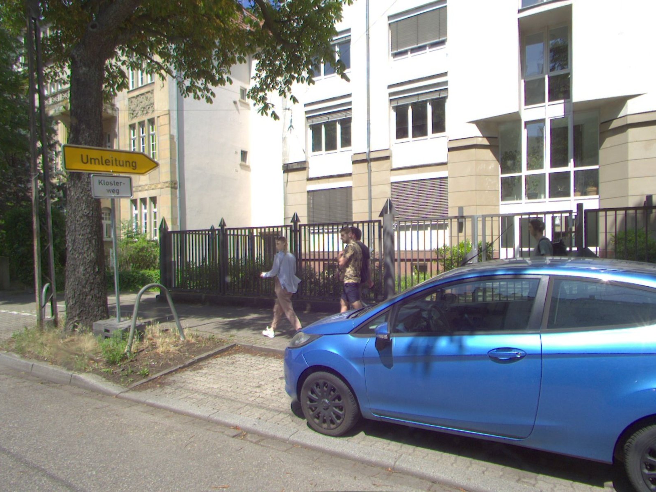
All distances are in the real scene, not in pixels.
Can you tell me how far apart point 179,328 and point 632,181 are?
39.9ft

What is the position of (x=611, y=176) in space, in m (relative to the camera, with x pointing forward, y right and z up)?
(11.38, 8.32, 1.98)

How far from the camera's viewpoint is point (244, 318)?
870 centimetres

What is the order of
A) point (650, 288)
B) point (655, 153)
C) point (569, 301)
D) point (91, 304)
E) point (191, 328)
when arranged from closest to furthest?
point (650, 288) < point (569, 301) < point (91, 304) < point (191, 328) < point (655, 153)

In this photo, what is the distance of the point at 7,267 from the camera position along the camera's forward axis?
59.5 feet

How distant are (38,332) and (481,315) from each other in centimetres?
691

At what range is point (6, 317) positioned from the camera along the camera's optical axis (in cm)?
1050

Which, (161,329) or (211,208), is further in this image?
(211,208)

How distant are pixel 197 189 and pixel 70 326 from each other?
16.8 meters

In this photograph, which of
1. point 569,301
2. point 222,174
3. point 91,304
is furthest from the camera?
point 222,174

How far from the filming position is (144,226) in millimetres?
22869

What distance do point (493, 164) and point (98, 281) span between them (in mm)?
11689

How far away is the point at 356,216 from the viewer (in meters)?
15.5

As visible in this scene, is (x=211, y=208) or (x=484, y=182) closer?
(x=484, y=182)

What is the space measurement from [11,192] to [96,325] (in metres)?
16.1

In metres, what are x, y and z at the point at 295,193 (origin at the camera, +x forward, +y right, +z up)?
(17.15, -1.35, 2.12)

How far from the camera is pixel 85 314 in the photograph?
6886 mm

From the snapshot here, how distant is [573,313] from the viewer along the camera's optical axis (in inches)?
101

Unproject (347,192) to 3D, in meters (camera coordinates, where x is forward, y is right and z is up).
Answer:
(15.85, 0.77, 2.02)

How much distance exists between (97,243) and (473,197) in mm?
10790

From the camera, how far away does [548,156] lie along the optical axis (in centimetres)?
1248

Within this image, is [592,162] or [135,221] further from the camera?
[135,221]

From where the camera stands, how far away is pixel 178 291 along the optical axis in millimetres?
12210
